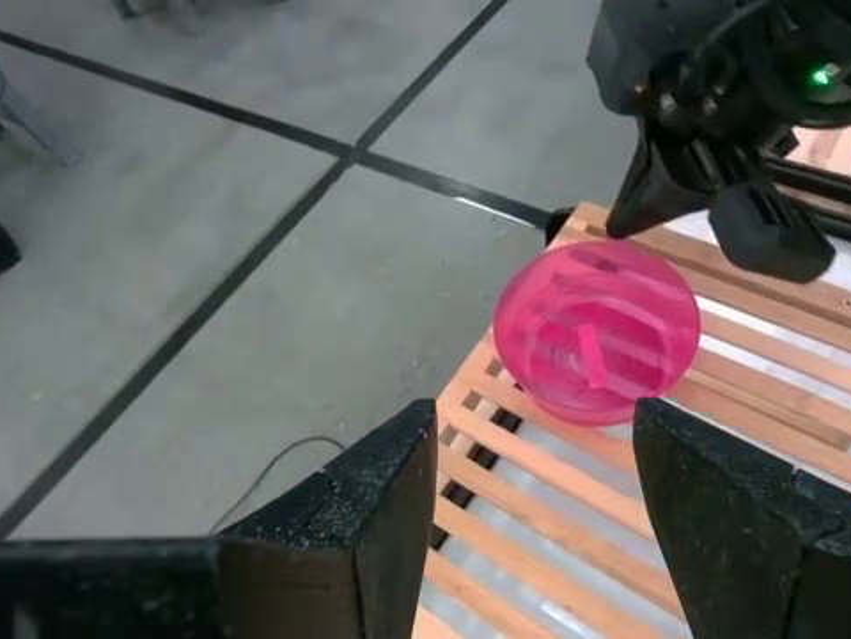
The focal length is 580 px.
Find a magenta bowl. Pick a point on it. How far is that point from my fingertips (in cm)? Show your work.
Where the fingertips would meet: at (537, 425), depth ≈ 11.0 cm
Magenta bowl: at (601, 334), depth ≈ 34.4 cm
Ahead = object depth − fingertip depth = 34.4 − 11.0 = 23.4 cm
Right of the fingertips ≈ 6.1 cm
Down from the fingertips ≈ -1.3 cm
Straight-line distance = √(ahead² + right² + down²) = √(23.4² + 6.1² + (-1.3)²) = 24.2 cm
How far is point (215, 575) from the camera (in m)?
0.035
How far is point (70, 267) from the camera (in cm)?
208.9
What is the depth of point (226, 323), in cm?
178.9
